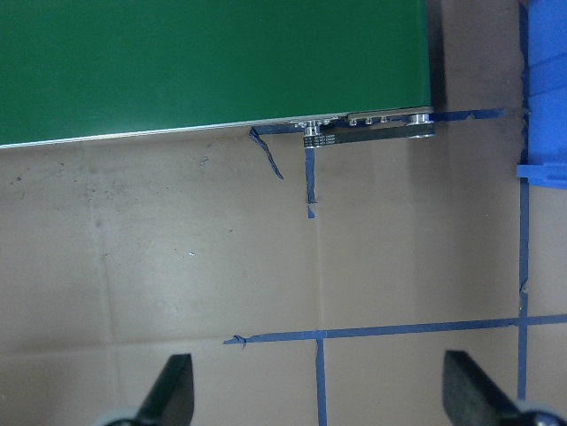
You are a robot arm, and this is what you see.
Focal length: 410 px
Q1. Range to the spot at (66,253) (inches)?
A1. 18.7

Q2. Which is nearer to the camera, would you say: the spot at (236,84) or the spot at (270,130)?
A2. spot at (236,84)

Q3. Could you estimate how far the spot at (184,15) is from the camera (inches)?
A3. 14.8

Q4. How far away from the viewer does the spot at (254,134) sit (inches)?
A4. 18.0

Q5. What's the length of the vector from the spot at (236,84) to the spot at (270,130) (inches)?
A5. 3.3

Q6. Could you figure out which of the spot at (3,51) and the spot at (13,406) is farther away?
A6. spot at (13,406)

